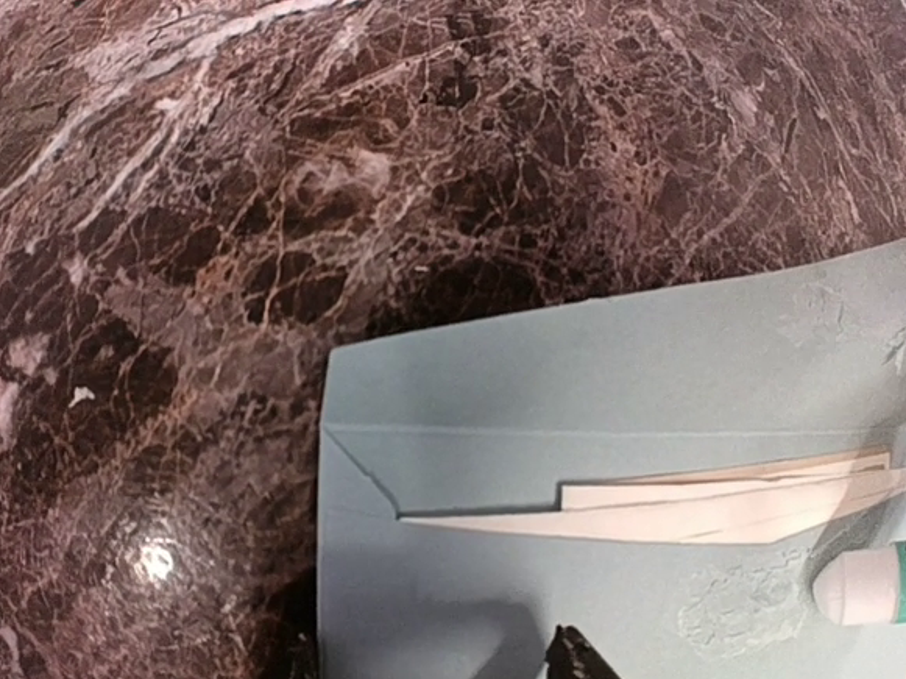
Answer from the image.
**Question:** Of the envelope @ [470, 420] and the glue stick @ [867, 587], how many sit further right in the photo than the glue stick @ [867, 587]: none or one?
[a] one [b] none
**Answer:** [b]

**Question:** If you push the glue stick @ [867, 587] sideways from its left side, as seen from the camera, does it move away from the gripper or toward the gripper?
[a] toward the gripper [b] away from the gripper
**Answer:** [b]

